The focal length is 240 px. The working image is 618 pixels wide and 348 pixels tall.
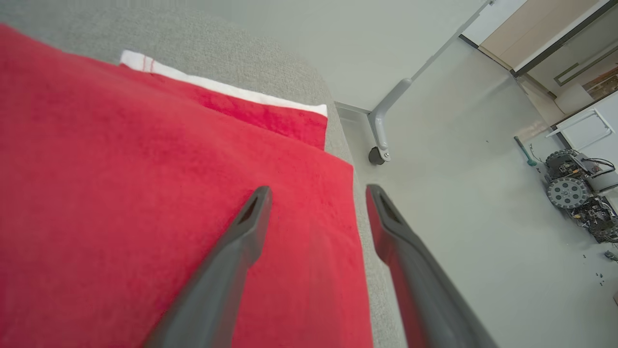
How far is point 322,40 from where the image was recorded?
58.8 cm

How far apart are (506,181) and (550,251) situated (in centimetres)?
42.4

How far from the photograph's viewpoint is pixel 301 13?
52.4cm

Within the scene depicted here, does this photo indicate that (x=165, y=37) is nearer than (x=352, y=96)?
Yes

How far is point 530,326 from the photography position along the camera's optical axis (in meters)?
0.90

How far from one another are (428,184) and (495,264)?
430 mm

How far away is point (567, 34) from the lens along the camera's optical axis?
2507 millimetres

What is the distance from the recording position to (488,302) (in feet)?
2.84

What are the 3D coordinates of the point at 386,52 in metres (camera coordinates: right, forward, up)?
(0.211, 0.643, 0.326)

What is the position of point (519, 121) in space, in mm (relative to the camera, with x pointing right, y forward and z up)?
(1850, 2042, 454)

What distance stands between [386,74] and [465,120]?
1148 millimetres

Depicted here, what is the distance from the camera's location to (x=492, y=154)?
4.805 ft

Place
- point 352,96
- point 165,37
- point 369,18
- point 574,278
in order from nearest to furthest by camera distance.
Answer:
point 165,37, point 369,18, point 352,96, point 574,278

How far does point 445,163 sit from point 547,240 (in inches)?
30.09

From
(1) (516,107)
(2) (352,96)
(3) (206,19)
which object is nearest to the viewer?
(3) (206,19)

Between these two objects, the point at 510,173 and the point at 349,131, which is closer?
the point at 349,131

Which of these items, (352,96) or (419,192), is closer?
(352,96)

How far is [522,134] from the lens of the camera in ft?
6.22

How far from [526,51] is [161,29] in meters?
3.95

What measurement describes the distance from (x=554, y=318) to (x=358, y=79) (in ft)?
4.42

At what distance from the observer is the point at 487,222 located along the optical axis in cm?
109.4

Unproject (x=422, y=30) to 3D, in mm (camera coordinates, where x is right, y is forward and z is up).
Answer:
(287, 596, 361)

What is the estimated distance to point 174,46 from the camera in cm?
20.0
